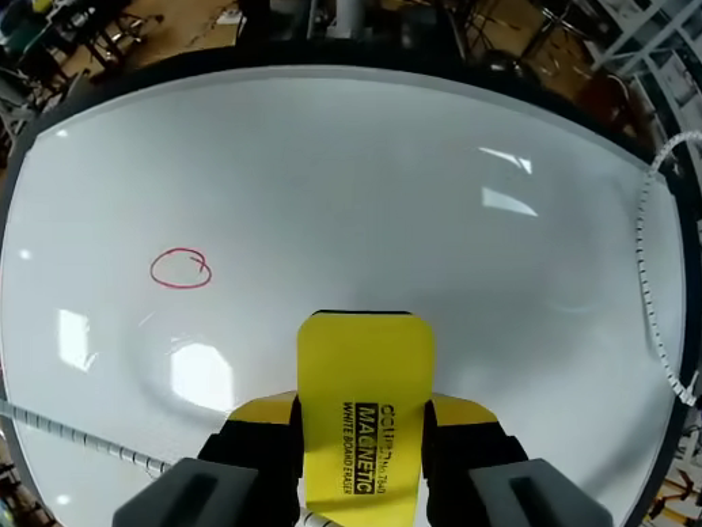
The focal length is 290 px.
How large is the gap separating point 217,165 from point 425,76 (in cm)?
16.4

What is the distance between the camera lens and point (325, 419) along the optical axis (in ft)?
0.281

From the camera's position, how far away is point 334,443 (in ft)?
0.276

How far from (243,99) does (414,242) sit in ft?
0.521

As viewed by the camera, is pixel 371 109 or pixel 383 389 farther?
pixel 371 109

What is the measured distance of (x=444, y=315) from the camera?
0.156 meters

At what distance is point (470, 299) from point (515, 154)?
114 millimetres

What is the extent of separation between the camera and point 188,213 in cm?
16.2

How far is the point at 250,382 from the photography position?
148mm

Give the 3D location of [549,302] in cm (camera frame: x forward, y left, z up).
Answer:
(15.8, -13.3, -2.5)

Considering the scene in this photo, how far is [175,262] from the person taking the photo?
158mm

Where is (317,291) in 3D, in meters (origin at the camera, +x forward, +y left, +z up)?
(0.157, 0.019, -0.015)

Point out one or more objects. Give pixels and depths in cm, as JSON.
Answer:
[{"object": "eraser", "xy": [365, 363], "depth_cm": 8.7}]

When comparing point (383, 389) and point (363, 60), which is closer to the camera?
point (383, 389)

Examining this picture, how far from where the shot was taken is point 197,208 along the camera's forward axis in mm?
163

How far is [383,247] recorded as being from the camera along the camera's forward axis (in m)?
0.161

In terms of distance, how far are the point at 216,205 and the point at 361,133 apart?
0.103m
